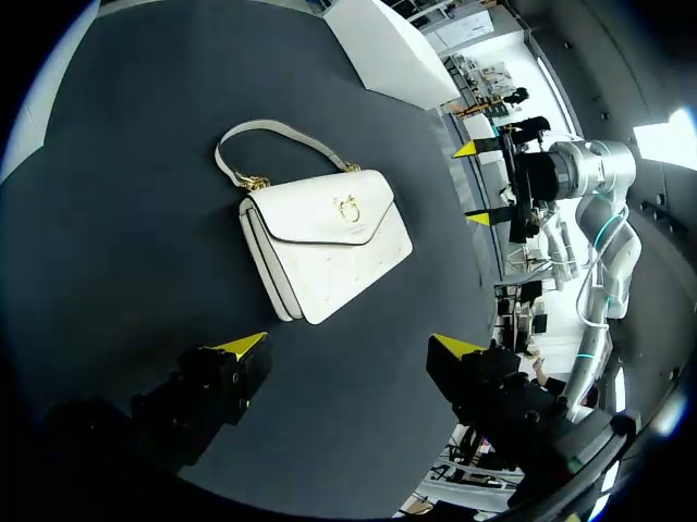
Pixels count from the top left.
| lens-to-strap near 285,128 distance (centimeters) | 26.6 |
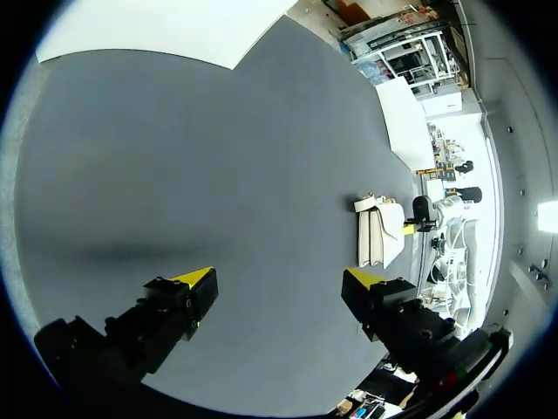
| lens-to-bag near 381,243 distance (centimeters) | 33.8 |
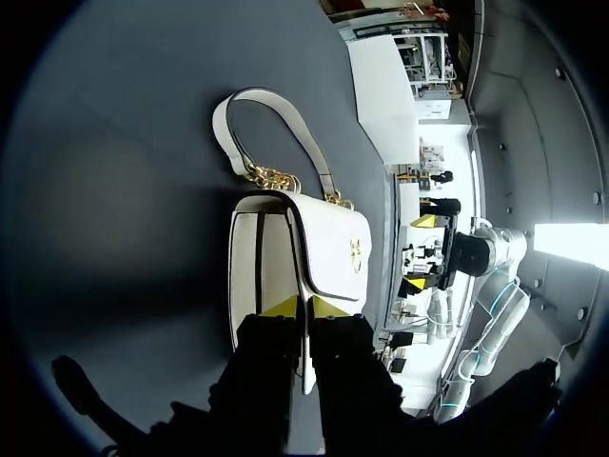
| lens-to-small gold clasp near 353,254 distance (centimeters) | 16.4 |
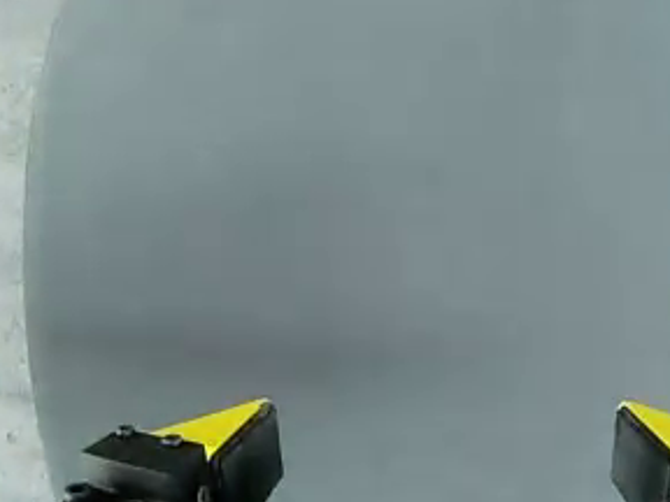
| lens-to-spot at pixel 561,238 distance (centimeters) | 23.3 |
